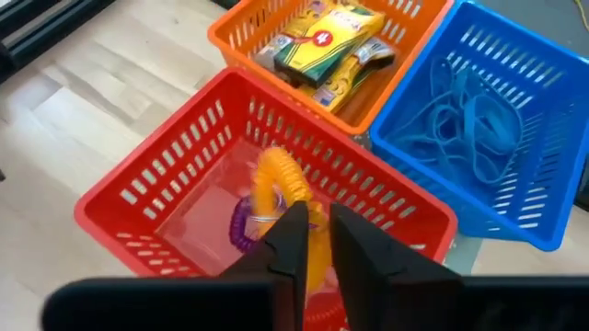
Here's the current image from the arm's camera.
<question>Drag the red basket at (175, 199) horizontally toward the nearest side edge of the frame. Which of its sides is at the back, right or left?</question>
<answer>Right.</answer>
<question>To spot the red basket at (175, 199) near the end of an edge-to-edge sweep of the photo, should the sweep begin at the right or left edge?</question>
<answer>Right.</answer>
